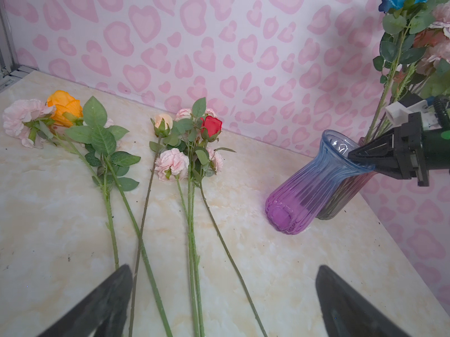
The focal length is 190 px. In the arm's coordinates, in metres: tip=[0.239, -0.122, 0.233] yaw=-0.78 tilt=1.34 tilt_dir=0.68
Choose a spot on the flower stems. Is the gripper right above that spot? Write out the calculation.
Flower stems: pixel (193, 256)
Where the gripper would land: below the image
Error right in the image ≈ 0.048 m
Error up in the image ≈ 0.114 m
Image right, in the arm's axes = (cos(yaw), sin(yaw)) = (cos(-0.78), sin(-0.78)) = (0.711, -0.703)
Image up, in the arm's axes = (-sin(yaw), cos(yaw)) = (0.703, 0.711)
Move = error right * image right + error up * image up = 0.048 * (0.711, -0.703) + 0.114 * (0.703, 0.711) = (0.114, 0.047) m
New position = tip + move = (0.239, -0.122) + (0.114, 0.047) = (0.353, -0.075) m
Length of the move = sqrt(0.114^2 + 0.047^2) = 0.123 m
Lined up (within 0.02 m)? 0.123 >= 0.02, so no
